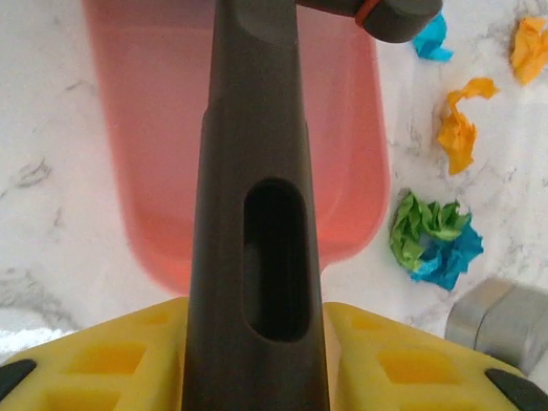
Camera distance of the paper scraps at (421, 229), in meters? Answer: 0.277
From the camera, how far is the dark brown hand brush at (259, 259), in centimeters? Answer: 8.6
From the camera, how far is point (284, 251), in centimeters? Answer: 8.2
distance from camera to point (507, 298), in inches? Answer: 5.2
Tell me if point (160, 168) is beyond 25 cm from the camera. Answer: No
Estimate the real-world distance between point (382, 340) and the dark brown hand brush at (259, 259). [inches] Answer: 1.1
